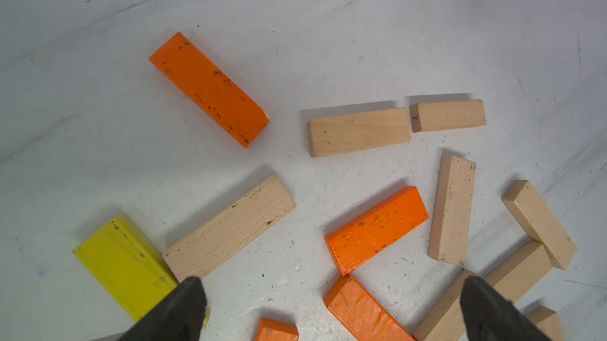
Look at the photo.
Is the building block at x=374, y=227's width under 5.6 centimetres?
Yes

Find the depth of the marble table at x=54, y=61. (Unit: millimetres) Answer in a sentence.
The range from the camera to the marble table at x=54, y=61 is 184 millimetres.

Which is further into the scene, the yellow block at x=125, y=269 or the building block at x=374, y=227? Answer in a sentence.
Of the two, the yellow block at x=125, y=269 and the building block at x=374, y=227, the farther is the building block.

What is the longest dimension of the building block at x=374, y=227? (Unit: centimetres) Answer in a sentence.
In real life, the building block at x=374, y=227 is about 9.0 centimetres long.

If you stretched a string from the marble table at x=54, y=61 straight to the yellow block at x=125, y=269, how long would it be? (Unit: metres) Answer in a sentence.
As the crow flies, the marble table at x=54, y=61 to the yellow block at x=125, y=269 is 0.140 metres.

